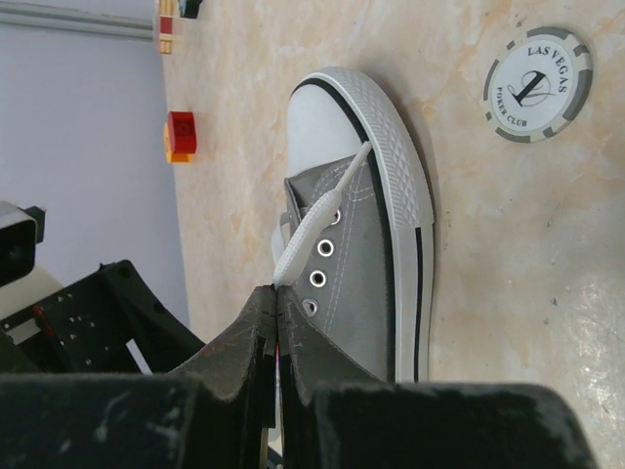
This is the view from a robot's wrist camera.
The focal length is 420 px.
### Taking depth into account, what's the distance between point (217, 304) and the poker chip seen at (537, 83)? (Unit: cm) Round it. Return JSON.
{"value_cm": 49}

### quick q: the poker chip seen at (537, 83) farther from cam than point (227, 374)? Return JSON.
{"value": true}

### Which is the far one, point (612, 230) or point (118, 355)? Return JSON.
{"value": "point (118, 355)"}

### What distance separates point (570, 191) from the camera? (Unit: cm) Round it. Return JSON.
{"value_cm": 15}

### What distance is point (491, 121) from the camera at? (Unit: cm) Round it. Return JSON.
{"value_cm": 17}

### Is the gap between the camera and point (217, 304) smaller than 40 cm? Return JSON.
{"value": false}

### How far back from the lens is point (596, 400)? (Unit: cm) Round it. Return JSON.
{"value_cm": 15}

